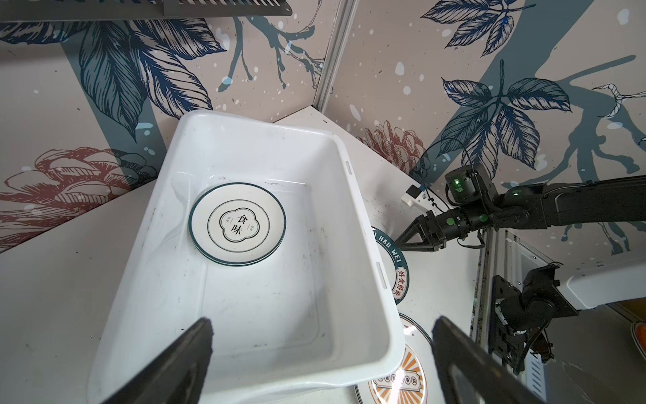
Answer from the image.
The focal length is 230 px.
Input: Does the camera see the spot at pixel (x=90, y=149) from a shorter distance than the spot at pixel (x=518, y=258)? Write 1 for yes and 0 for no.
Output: 1
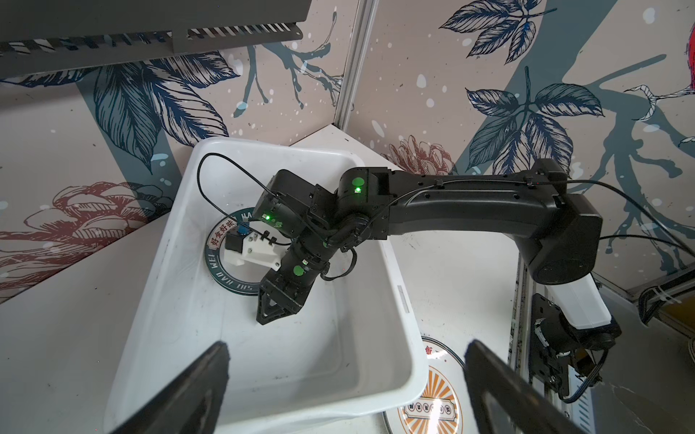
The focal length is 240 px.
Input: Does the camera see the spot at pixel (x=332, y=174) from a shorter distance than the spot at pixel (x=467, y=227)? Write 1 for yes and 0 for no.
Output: 0
